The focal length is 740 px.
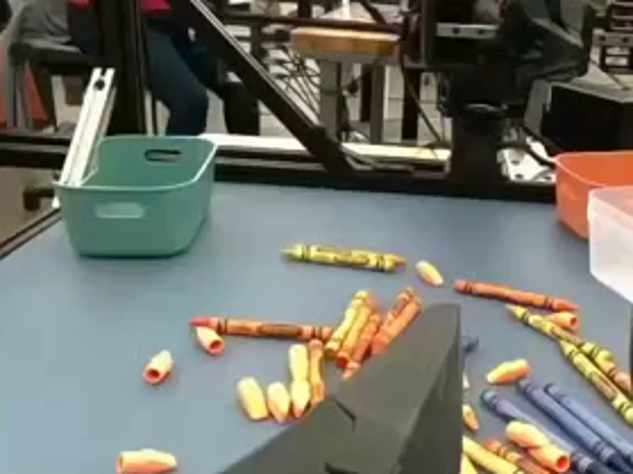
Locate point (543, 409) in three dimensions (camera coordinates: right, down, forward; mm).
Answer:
(127, 97, 398)

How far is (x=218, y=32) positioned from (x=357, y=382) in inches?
27.74

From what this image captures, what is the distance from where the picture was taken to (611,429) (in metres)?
0.369

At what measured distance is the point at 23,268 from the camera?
23.66 inches

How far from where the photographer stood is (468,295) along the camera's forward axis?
0.542m

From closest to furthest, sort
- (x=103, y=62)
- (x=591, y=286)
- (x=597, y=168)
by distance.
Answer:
(x=591, y=286) < (x=597, y=168) < (x=103, y=62)

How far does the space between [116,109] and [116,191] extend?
0.229 meters

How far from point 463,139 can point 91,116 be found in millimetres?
354

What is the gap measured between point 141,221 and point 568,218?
1.197 feet

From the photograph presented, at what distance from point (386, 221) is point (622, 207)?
0.216 meters

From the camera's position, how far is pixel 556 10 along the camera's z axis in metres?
0.544

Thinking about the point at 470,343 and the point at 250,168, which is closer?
the point at 470,343

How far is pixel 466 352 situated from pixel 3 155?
1.918ft

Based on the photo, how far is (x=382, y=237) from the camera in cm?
65.2

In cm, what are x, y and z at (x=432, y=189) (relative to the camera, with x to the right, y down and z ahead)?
(12.1, -4.9, 75.6)

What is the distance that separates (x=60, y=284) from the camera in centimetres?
57.4

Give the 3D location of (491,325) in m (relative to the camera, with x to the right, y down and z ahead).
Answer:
(0.120, 0.061, 0.495)

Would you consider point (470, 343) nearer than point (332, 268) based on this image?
Yes

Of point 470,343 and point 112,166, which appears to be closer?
point 470,343

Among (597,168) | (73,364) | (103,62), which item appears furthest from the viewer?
(103,62)

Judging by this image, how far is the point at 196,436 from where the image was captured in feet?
1.305

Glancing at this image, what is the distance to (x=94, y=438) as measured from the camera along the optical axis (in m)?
0.399

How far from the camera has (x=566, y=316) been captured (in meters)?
0.491
